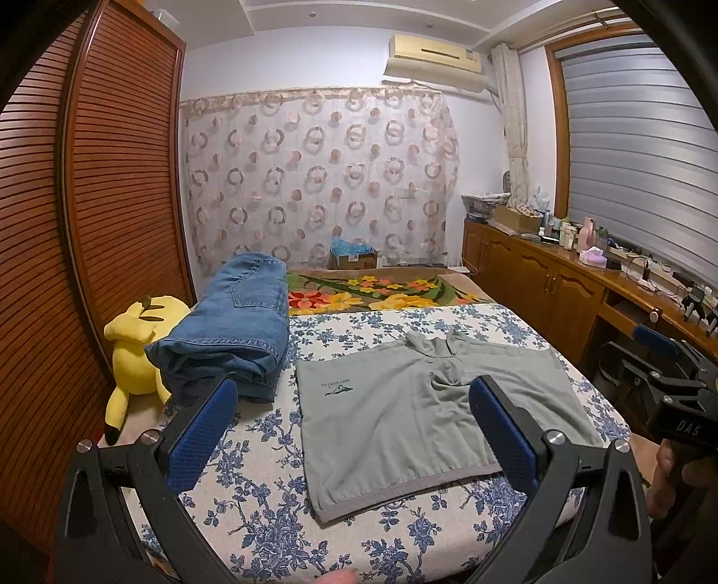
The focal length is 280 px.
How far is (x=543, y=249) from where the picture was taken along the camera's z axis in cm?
138.9

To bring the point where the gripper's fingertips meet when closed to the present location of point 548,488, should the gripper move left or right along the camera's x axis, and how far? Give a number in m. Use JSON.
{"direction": "right", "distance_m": 0.048}

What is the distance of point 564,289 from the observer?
123.5 cm

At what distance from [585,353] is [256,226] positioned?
2435 mm

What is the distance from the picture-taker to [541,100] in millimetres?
1375

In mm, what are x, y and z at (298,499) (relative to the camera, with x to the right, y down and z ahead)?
(-55, 199, 225)

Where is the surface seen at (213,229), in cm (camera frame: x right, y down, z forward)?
(-116.3, -60.3, 205.8)

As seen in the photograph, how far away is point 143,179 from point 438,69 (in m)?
2.18

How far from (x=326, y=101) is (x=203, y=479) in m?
2.35

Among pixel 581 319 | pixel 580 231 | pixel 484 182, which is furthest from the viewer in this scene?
pixel 484 182

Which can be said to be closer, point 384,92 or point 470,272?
point 384,92

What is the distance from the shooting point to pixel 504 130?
1.87 meters

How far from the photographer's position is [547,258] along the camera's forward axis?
1358 millimetres

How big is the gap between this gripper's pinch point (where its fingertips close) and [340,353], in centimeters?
33.5

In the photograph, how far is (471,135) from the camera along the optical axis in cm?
196.6

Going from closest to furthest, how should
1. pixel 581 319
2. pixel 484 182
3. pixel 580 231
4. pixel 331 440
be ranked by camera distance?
1. pixel 331 440
2. pixel 581 319
3. pixel 580 231
4. pixel 484 182

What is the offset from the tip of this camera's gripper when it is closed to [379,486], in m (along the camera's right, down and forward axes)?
(0.028, 0.154, 0.108)

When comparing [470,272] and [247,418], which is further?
[470,272]

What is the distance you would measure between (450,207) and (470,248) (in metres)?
0.39

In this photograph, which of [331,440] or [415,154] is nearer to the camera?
[331,440]

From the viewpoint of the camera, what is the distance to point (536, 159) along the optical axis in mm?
1677

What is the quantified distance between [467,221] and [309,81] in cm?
179.6

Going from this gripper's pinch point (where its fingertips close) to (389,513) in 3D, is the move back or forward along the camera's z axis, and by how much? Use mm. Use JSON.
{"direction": "forward", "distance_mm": 81}

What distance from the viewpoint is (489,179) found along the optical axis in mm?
2128

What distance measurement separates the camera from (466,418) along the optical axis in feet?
1.02

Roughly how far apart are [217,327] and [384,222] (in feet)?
6.67

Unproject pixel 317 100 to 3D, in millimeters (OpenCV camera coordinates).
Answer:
(-278, -1576, 1758)
